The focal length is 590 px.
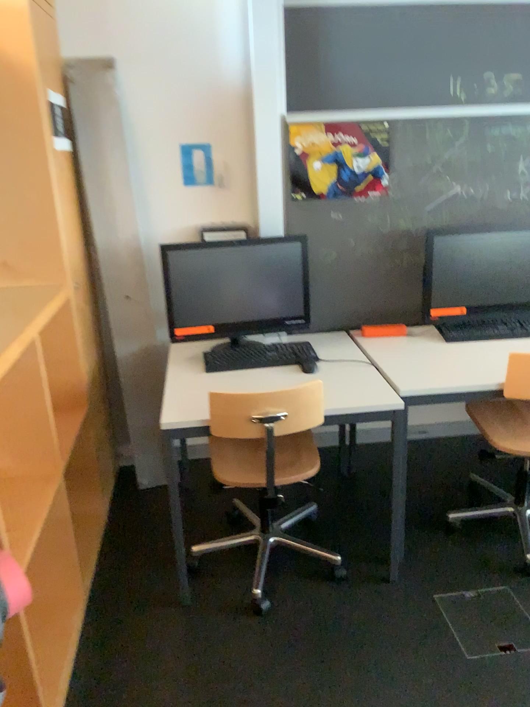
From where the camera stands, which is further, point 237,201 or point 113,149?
point 237,201

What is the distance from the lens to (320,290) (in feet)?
8.65

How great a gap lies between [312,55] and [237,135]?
1.51 feet

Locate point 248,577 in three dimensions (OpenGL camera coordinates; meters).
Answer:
(-0.06, -0.89, -2.24)

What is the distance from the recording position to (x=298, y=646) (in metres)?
1.91

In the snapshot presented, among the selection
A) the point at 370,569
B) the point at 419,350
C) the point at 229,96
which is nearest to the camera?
the point at 370,569

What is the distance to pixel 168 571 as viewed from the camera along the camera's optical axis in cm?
227

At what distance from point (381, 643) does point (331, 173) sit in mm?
1794

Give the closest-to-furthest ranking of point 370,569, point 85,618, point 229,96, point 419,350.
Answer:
1. point 85,618
2. point 370,569
3. point 419,350
4. point 229,96

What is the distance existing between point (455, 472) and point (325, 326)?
977 millimetres

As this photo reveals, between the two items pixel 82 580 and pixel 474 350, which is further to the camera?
pixel 474 350

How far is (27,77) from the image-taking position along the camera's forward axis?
2031 millimetres

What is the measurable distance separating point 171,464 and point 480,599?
1.23m

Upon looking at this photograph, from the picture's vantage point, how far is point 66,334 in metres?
2.30

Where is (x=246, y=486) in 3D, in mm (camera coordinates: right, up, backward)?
(-65, -503, -2102)

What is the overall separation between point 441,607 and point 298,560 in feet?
1.77

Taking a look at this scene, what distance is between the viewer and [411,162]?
8.23 ft

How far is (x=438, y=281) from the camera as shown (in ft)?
8.14

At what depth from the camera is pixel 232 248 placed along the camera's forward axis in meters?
2.32

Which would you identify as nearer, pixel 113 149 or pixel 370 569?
pixel 370 569

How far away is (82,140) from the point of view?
8.15 ft

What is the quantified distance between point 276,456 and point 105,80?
1715mm

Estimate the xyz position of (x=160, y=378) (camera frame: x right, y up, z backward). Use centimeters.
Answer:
(-47, -15, -268)
